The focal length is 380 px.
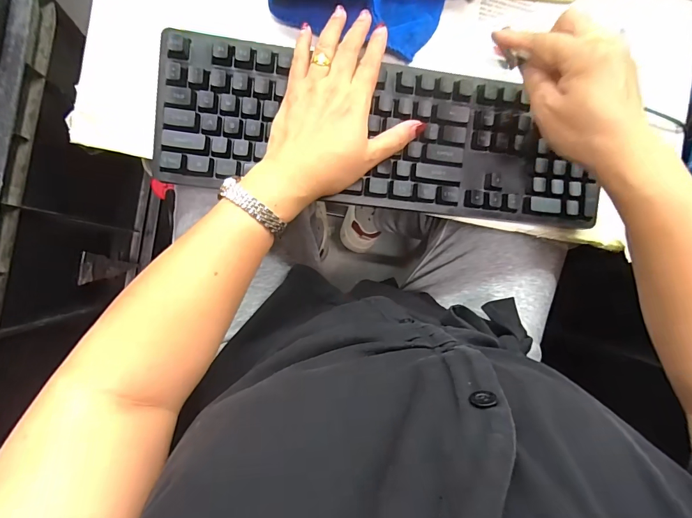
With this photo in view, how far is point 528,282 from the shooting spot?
456 millimetres

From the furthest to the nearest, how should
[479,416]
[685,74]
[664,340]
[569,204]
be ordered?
[685,74], [569,204], [664,340], [479,416]

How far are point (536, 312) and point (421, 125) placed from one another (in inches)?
10.75

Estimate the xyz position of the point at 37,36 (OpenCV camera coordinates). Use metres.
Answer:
(-0.284, -0.205, 0.349)

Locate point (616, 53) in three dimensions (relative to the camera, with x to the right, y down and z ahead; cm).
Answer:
(18.9, -14.4, 26.5)

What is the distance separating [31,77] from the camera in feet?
1.132

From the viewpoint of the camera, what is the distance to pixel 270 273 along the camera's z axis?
0.429 metres

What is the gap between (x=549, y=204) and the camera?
38.0cm

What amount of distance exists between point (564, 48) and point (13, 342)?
21.89 inches

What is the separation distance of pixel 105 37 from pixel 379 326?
376 mm

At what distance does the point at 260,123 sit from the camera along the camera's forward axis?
0.348 metres

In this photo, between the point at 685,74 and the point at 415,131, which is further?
the point at 685,74

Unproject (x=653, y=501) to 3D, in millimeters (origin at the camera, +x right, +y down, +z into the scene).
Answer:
(126, 99, 155)

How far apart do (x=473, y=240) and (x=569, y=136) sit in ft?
0.691

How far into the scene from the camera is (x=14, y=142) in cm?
34.4

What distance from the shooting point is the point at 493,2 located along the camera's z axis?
0.405m

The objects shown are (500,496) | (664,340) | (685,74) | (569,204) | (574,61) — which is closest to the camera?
(500,496)

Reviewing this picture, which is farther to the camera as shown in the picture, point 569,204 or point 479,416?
point 569,204

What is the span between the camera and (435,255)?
52.2 cm

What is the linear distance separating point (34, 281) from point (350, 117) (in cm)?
37.6

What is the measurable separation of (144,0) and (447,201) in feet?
1.193

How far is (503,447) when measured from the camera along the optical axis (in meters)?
0.151
